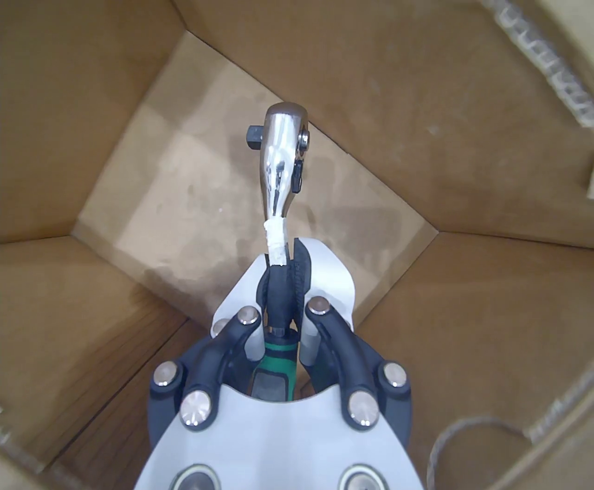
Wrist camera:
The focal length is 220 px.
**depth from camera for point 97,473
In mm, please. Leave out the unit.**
104

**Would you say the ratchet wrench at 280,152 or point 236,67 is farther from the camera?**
point 236,67

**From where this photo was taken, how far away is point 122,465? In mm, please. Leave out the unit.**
115

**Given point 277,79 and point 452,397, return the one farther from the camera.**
point 277,79

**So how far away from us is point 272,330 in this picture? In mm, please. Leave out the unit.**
105

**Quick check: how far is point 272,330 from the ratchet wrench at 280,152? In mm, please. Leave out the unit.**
81

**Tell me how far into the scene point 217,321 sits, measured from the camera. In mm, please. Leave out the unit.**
87

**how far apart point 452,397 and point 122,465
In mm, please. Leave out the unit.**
187

